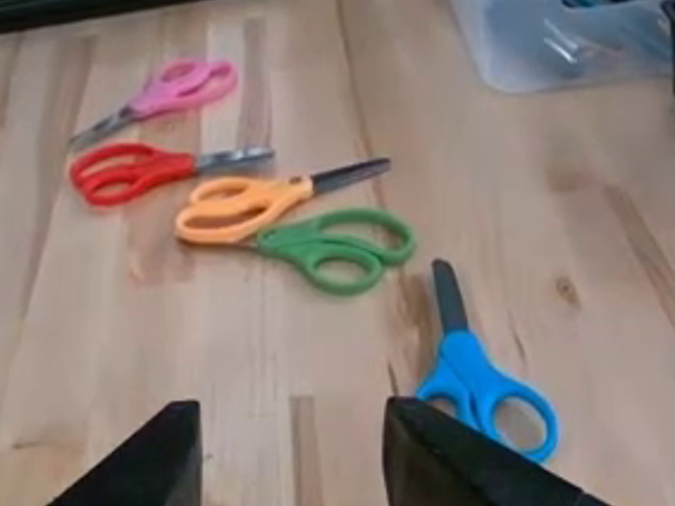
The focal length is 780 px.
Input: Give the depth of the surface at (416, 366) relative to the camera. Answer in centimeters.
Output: 34.1 centimeters
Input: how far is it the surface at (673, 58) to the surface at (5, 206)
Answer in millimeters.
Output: 387 millimeters
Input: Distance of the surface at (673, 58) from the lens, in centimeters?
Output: 45.0 centimeters
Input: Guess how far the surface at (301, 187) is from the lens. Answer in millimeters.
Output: 427 millimeters
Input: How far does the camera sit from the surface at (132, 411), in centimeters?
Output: 33.2 centimeters
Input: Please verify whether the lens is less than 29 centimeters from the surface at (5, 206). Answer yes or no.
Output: no
